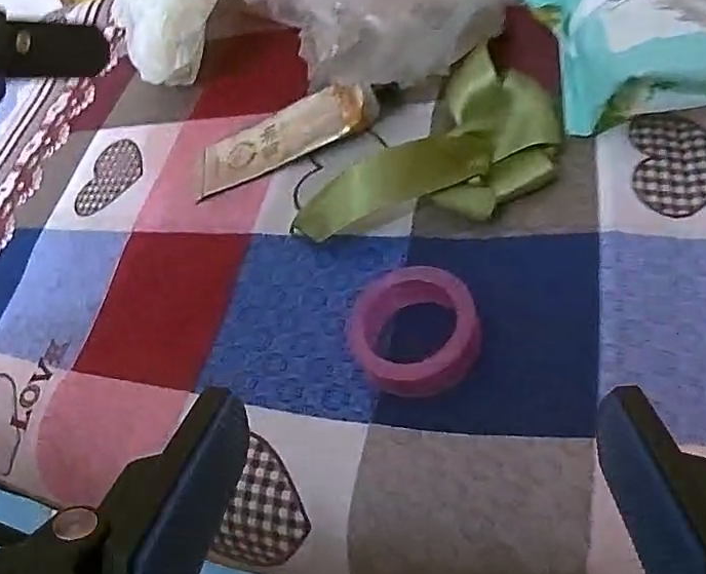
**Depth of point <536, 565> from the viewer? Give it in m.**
0.168

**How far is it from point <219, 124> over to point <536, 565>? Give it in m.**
0.269

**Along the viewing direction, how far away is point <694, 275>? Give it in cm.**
19.8

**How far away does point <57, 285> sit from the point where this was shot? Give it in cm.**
30.8

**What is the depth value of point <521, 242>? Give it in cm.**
23.0

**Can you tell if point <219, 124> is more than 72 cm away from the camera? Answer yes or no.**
No

